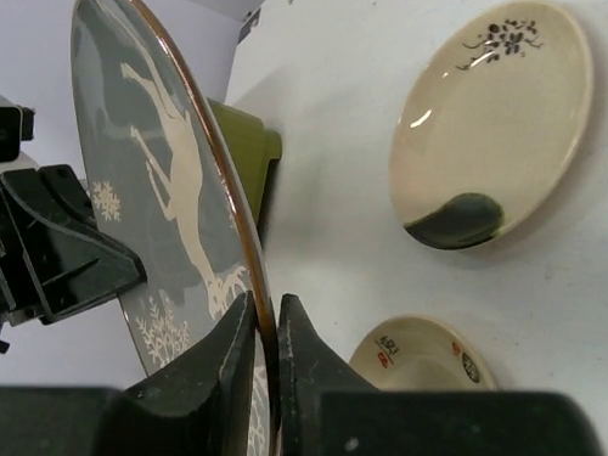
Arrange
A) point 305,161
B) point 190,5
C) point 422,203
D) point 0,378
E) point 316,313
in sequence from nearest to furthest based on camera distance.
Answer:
point 422,203 → point 316,313 → point 305,161 → point 0,378 → point 190,5

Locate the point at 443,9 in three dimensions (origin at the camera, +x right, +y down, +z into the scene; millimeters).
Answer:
(106, -167, 372)

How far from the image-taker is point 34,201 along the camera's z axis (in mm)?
300

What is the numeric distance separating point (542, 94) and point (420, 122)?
10.2cm

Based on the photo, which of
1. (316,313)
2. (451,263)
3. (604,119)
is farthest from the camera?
(316,313)

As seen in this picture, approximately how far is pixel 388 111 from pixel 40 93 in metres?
0.682

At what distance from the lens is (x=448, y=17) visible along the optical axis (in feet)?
1.198

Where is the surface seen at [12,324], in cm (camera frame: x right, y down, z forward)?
(-18.2, 6.0, 28.8)

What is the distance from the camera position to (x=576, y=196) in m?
0.238

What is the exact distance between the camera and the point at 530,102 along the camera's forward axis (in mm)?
277

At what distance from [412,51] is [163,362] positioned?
37.0cm

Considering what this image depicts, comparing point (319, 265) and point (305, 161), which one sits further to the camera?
point (305, 161)

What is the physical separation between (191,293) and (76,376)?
0.782m

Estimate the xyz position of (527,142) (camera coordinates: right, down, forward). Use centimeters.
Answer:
(12.5, -4.8, 27.2)

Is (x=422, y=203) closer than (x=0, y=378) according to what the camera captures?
Yes

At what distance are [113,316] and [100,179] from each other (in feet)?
2.257

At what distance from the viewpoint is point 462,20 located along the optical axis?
349 millimetres

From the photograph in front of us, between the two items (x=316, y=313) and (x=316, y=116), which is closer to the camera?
(x=316, y=313)

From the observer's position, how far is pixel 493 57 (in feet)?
1.017

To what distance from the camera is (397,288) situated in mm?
345

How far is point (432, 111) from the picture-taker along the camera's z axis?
1.159 feet

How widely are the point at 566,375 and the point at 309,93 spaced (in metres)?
0.430

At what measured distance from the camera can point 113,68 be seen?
200 mm
